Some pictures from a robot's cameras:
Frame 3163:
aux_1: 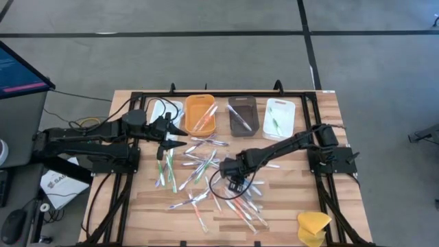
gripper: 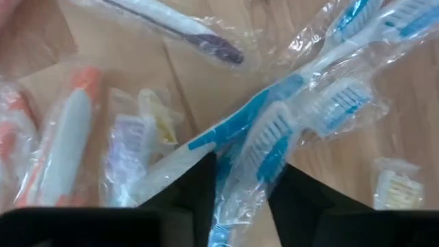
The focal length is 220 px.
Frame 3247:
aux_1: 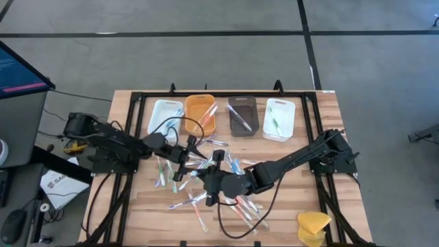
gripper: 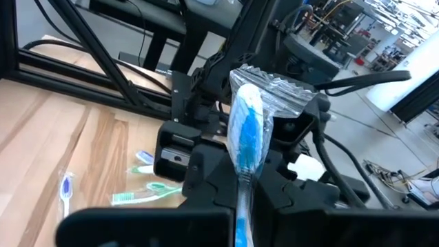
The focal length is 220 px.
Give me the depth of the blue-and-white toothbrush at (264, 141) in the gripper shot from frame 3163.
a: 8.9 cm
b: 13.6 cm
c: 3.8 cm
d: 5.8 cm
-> a
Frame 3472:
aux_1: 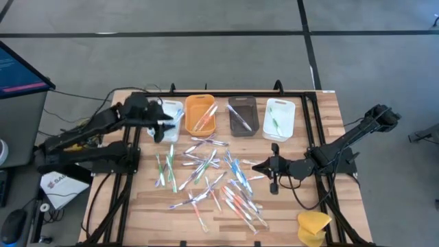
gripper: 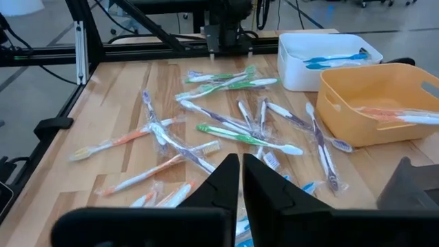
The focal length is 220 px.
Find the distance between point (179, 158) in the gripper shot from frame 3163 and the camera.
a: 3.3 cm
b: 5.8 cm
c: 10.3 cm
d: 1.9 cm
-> c
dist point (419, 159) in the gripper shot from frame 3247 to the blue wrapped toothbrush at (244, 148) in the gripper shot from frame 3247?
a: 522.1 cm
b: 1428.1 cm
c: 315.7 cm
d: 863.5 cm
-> a
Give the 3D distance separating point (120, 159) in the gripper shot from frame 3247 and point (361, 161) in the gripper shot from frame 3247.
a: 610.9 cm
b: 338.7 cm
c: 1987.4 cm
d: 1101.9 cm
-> b
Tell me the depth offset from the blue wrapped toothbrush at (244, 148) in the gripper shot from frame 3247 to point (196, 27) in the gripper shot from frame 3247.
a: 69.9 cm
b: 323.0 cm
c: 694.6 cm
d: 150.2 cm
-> a
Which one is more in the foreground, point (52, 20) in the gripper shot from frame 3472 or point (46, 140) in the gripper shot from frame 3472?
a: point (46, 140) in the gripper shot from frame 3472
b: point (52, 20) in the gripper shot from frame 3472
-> a
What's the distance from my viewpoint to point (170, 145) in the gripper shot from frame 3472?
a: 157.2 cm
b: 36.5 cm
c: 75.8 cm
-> b
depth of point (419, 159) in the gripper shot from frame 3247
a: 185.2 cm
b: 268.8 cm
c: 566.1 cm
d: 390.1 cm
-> d
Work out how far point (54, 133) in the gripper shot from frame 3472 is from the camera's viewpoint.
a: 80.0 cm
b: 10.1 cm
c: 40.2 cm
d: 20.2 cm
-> c
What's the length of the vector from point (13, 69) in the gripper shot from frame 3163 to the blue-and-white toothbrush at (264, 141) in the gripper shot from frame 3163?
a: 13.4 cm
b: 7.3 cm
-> a
